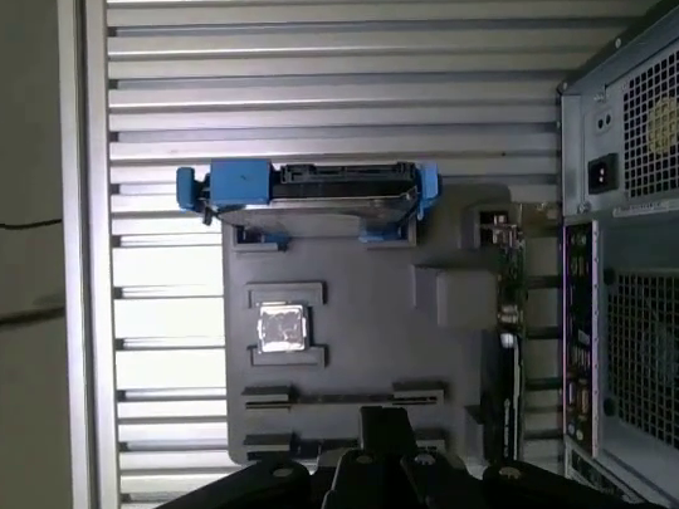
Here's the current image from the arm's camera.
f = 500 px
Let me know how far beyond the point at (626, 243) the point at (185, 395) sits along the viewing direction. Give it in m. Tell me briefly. 0.089 m.
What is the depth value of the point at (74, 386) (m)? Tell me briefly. Looks like 0.374 m.
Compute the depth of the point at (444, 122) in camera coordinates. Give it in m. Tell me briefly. I'd say 0.378 m.
